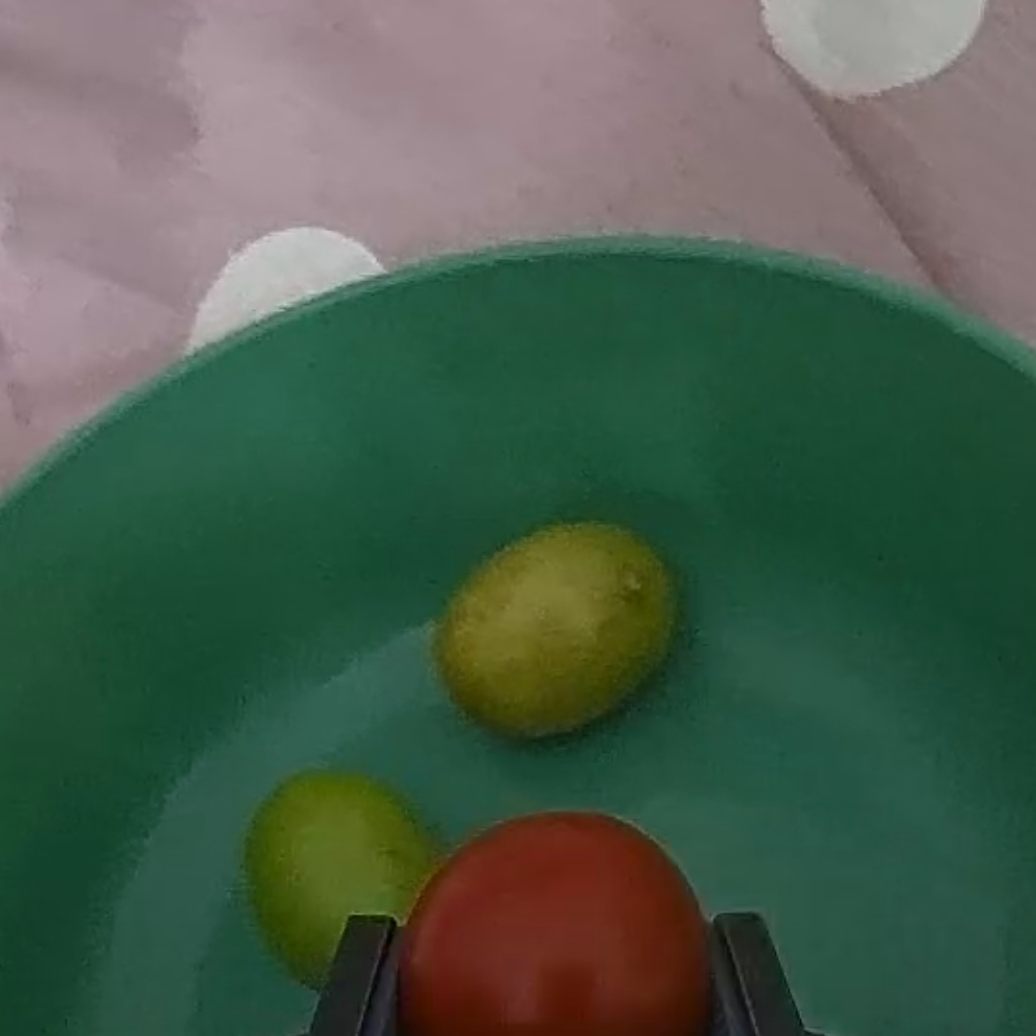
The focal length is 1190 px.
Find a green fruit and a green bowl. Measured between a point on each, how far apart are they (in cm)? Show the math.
Green fruit: pixel (558, 633), depth ≈ 20.5 cm
Green bowl: pixel (973, 719), depth ≈ 18.6 cm
Offset across the image ≈ 6.9 cm
Depth offset = 20.5 - 18.6 = 1.9 cm
Straight-line distance = √(offset across the image² + depth offset²) = √(6.9² + 1.9²) = 7.2 cm
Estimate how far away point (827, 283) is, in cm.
17.1
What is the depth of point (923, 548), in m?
0.186
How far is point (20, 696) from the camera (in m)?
0.196
